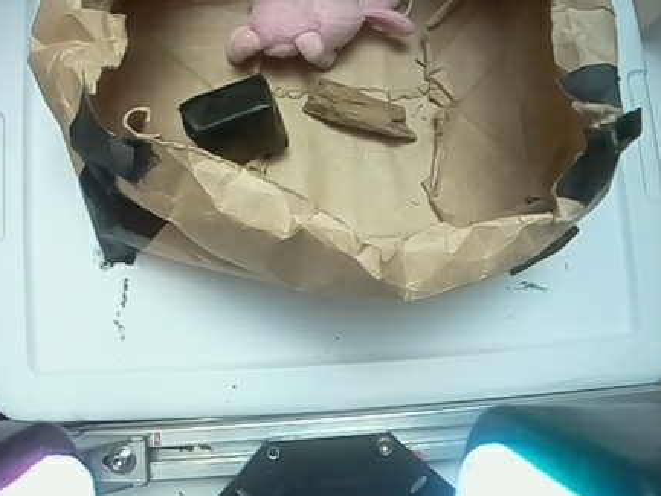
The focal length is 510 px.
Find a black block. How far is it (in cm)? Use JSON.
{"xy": [234, 113], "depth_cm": 25.5}
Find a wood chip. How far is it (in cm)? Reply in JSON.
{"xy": [361, 110], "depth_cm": 30.0}
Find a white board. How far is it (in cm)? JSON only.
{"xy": [330, 338], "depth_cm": 29.2}
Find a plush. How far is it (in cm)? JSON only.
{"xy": [313, 19], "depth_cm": 27.1}
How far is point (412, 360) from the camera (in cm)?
28.9
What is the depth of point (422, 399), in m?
0.287
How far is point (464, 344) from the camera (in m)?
0.289
